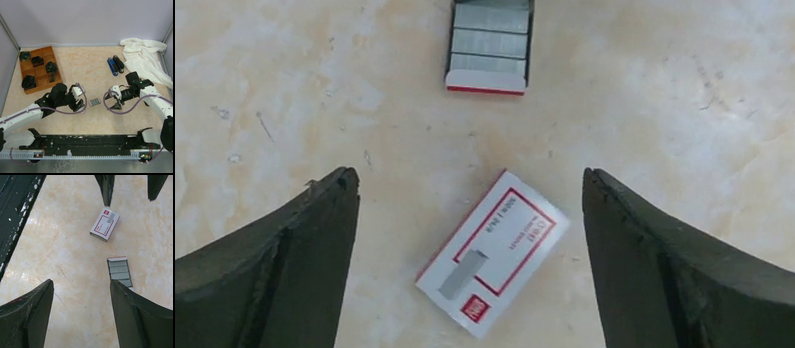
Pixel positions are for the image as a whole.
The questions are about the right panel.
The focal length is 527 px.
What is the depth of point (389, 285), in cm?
25.1
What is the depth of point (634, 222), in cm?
10.3
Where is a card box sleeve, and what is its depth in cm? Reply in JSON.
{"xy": [492, 252], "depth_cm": 24.6}
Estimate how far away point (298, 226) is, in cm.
9.8
